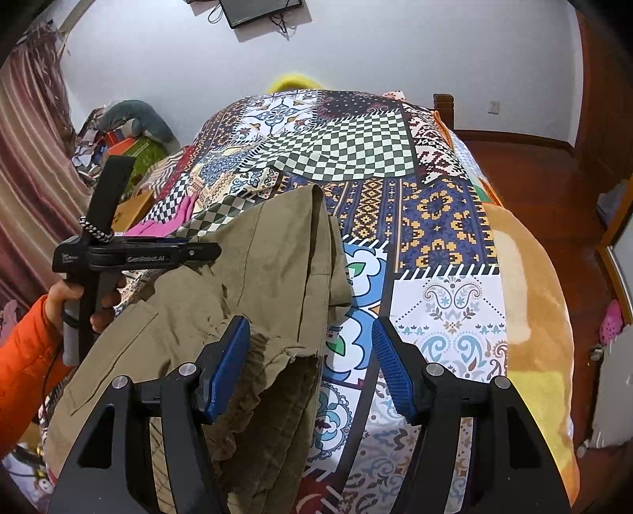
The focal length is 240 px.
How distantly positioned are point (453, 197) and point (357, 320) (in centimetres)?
16.3

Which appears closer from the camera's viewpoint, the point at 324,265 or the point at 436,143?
the point at 324,265

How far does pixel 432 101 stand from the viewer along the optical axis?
108.9cm

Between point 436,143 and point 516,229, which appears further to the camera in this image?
point 436,143

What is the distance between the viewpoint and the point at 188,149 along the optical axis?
0.60 meters

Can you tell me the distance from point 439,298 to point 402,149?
0.25 meters

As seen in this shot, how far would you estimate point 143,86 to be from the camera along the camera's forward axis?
1.03 meters

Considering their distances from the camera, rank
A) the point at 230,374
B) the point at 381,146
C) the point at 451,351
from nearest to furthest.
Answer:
the point at 230,374
the point at 451,351
the point at 381,146

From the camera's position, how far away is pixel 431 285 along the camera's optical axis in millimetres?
186

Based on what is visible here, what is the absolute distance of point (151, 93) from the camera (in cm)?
109.1

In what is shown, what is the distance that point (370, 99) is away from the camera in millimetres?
425

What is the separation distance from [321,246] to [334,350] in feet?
0.28

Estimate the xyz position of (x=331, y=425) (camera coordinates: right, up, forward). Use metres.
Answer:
(0.015, -0.112, 0.140)

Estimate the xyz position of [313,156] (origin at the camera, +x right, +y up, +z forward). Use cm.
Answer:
(0.7, 16.7, 36.3)

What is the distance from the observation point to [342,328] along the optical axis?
193 mm

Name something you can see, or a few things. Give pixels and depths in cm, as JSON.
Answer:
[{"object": "pants", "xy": [253, 285], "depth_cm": 19.1}]

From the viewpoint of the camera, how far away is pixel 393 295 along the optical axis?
198 millimetres

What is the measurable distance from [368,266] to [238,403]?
16.3 centimetres
